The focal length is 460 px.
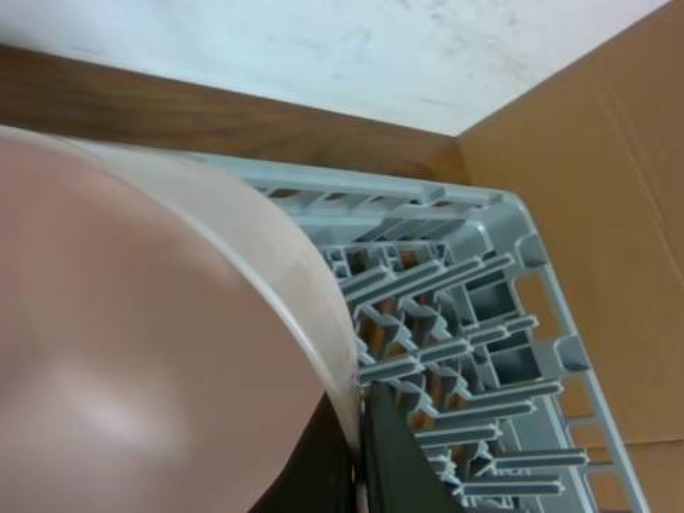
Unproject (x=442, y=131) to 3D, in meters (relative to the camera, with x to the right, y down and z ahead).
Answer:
(0.126, -0.157, 0.579)

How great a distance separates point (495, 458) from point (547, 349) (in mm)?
103

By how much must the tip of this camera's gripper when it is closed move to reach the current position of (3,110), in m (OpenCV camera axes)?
(-0.183, -0.113, 0.153)

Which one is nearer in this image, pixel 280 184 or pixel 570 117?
pixel 280 184

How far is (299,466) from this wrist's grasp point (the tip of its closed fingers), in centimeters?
3.2

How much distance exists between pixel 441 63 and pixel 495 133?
0.17m

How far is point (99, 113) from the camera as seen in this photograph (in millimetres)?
285

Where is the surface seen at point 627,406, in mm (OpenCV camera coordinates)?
(306, 161, 487)

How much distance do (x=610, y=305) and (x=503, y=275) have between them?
0.504 feet

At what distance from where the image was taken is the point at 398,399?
0.35 metres

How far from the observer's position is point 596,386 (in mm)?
381

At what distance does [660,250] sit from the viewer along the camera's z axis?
0.46 m

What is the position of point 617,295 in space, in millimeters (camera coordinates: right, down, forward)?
(293, 42, 485)

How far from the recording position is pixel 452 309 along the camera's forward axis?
1.409 feet

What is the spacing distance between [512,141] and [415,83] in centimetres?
17.5

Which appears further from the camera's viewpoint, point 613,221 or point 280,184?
point 613,221

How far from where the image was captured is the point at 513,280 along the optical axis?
16.76 inches

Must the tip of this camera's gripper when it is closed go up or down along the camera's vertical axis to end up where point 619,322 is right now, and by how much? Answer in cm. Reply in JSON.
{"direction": "down", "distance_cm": 3.6}

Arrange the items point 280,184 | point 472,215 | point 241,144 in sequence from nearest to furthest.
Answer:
point 280,184 < point 241,144 < point 472,215

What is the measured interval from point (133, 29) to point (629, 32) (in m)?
0.47

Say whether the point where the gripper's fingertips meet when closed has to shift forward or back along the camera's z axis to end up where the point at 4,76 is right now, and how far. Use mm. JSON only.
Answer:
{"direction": "forward", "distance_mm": 160}

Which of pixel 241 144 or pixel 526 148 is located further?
pixel 526 148

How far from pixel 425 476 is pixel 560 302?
0.38 metres

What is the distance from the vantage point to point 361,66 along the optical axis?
0.39 metres

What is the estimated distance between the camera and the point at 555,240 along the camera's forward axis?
0.53 meters

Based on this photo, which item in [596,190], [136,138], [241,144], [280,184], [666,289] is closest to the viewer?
[280,184]

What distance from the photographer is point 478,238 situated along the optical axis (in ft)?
1.44
